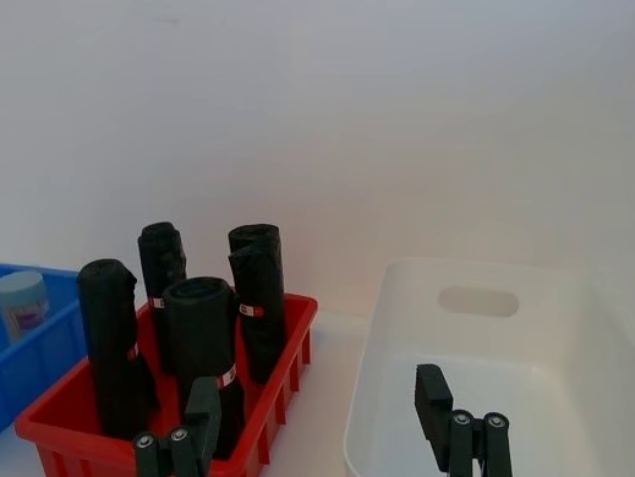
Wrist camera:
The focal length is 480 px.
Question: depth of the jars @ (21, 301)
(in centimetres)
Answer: 51 cm

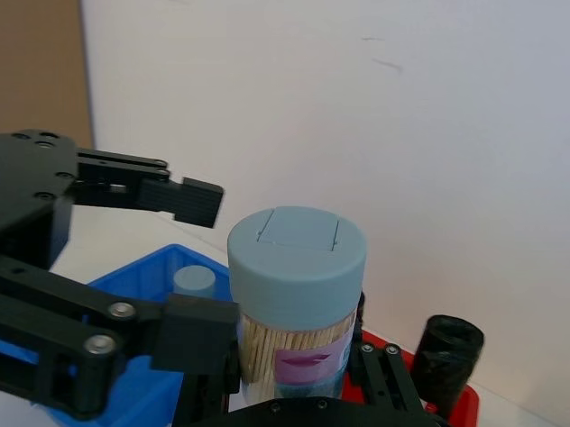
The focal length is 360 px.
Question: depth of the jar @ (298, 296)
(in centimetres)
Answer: 10 cm

